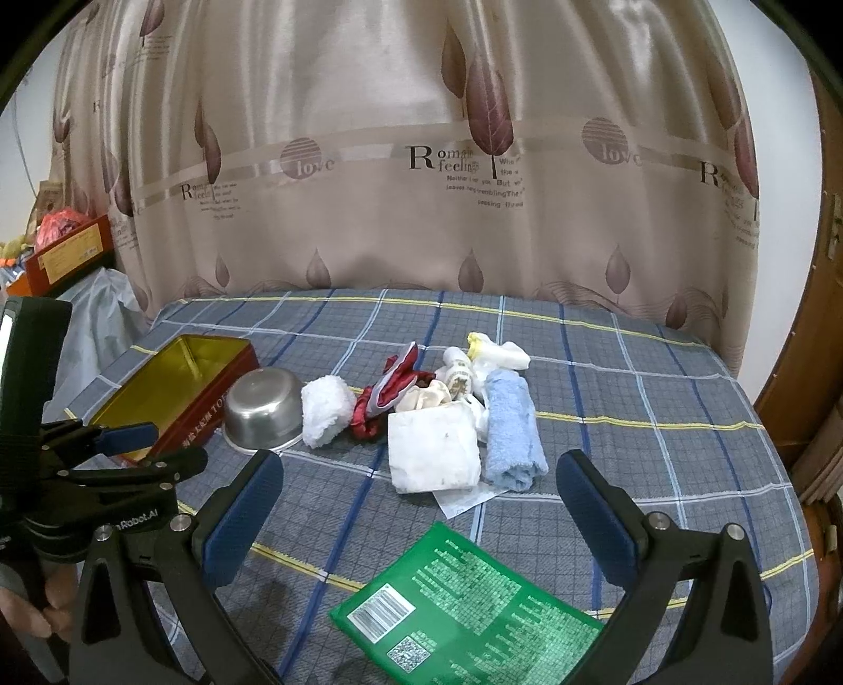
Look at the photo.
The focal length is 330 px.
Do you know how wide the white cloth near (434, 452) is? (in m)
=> 0.074 m
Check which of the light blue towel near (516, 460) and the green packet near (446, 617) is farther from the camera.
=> the light blue towel
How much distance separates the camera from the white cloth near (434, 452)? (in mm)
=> 253 mm
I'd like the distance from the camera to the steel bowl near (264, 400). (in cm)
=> 31.6 cm
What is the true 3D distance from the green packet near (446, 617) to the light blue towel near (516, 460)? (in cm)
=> 14.0 cm
